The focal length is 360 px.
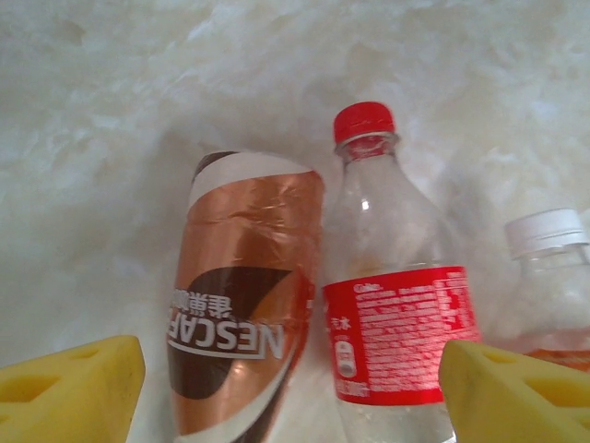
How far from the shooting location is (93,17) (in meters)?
0.217

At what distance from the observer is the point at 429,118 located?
225 mm

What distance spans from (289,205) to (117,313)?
0.347ft

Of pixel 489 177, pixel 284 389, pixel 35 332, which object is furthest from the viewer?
pixel 489 177

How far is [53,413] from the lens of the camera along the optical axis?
6.1cm

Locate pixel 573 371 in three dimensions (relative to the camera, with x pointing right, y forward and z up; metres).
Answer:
(0.057, 0.072, -0.030)

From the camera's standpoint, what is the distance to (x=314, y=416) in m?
0.173

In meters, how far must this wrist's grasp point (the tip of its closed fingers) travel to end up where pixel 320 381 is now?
0.096

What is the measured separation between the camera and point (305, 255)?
0.139m

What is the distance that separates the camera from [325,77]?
0.224 metres

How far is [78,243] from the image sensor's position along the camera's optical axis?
0.598ft

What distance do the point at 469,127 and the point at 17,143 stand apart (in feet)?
0.859

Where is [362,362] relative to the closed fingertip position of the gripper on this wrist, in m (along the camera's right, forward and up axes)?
(0.026, 0.039, -0.016)

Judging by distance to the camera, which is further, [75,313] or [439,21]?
[439,21]

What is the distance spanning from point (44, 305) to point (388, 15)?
0.268 metres

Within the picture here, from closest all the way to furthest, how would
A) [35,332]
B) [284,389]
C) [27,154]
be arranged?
[284,389] < [35,332] < [27,154]

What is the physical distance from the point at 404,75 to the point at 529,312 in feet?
0.515

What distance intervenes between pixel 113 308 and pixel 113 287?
0.034ft

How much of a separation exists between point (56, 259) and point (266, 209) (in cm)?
12.0

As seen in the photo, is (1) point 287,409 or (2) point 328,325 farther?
(1) point 287,409

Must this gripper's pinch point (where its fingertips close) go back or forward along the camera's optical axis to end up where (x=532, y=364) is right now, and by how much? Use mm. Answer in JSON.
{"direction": "back", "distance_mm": 18}

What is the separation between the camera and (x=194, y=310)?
12.8 centimetres

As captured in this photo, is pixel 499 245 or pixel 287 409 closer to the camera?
pixel 287 409

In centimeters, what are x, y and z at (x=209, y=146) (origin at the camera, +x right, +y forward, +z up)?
(-4.4, 20.4, 4.4)

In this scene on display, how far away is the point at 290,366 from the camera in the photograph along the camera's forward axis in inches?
5.35

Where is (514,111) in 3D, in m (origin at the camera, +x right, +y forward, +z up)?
(0.147, 0.234, 0.074)

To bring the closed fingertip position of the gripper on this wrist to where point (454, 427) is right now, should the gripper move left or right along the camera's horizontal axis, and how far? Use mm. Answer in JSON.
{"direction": "right", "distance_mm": 40}
